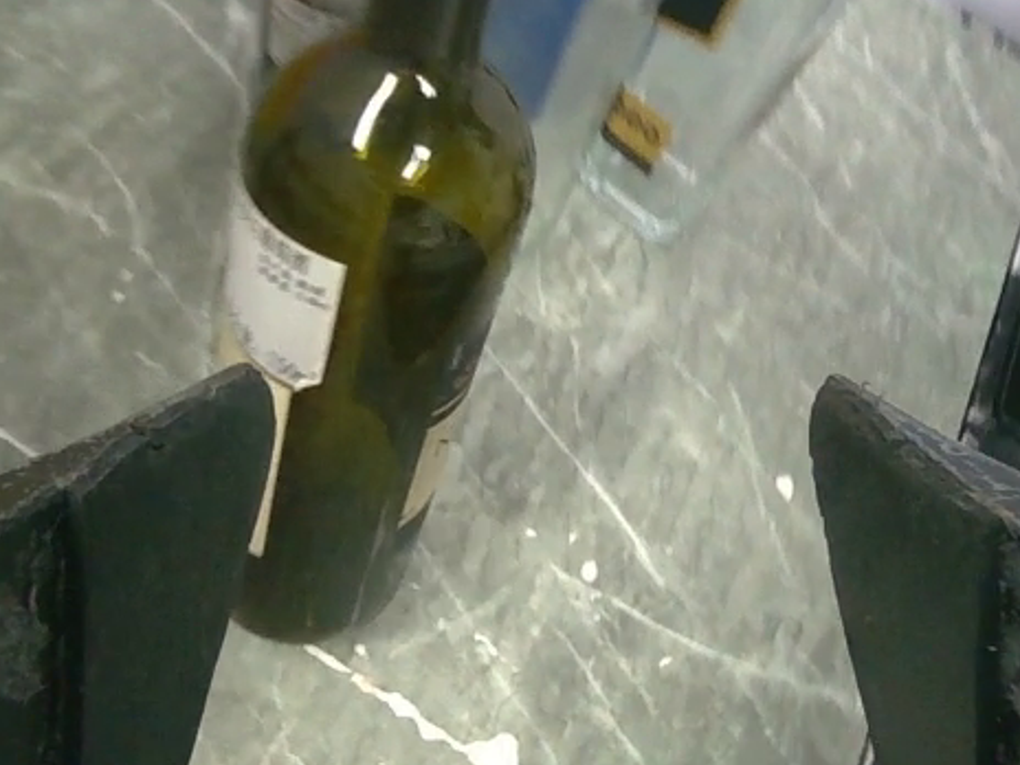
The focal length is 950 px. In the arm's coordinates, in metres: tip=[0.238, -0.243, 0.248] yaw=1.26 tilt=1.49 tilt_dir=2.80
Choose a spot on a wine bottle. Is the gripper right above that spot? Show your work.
Wine bottle: at (390, 152)
Spot straight below the gripper: (379, 689)
Error right in the picture ≈ -0.028 m
Error up in the picture ≈ 0.074 m
Picture right, in the arm's axes = (cos(yaw), sin(yaw)) = (cos(1.26), sin(1.26)) = (0.306, 0.952)
Picture up, in the arm's axes = (-sin(yaw), cos(yaw)) = (-0.952, 0.306)
Move = error right * picture right + error up * picture up = -0.028 * (0.306, 0.952) + 0.074 * (-0.952, 0.306) = (-0.079, -0.004) m
New position = tip + move = (0.238, -0.243) + (-0.079, -0.004) = (0.159, -0.247) m
Distance to move = sqrt((-0.079)^2 + (-0.004)^2) = 0.079 m
Lined up (within 0.02 m)? 0.079 >= 0.02, so no
